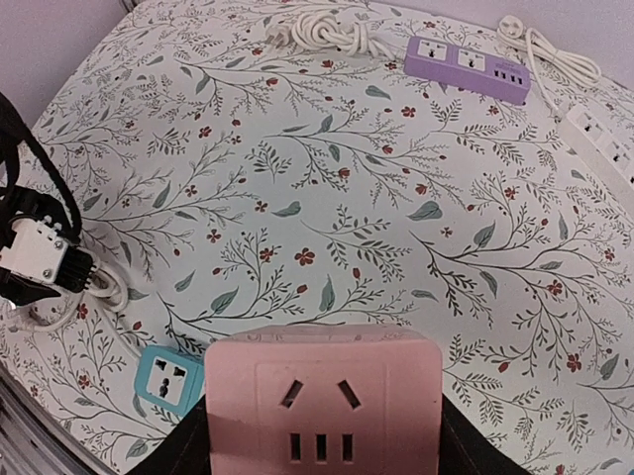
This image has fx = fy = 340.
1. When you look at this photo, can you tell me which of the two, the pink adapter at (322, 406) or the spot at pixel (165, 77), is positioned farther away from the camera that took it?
The spot at pixel (165, 77), it's more distant.
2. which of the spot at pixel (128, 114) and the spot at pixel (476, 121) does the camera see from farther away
I think the spot at pixel (128, 114).
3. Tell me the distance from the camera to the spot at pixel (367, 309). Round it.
About 28 cm from the camera.
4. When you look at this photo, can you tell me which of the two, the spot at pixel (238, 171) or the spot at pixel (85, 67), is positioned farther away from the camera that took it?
Looks like the spot at pixel (85, 67).
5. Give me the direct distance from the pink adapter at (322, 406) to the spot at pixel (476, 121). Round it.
About 37 cm apart.
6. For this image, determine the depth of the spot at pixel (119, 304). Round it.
30 cm.
